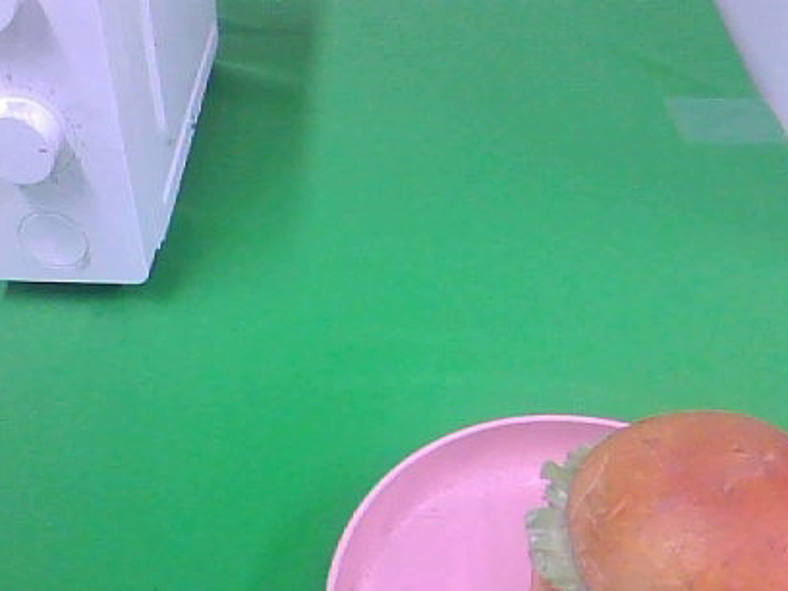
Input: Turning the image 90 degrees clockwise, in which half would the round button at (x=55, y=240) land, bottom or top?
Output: top
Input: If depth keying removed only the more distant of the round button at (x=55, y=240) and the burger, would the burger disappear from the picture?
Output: no
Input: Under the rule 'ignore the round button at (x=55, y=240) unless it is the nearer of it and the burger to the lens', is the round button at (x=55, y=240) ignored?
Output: yes
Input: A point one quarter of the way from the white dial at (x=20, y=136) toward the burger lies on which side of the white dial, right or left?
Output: right
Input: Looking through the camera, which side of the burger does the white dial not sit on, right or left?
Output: right
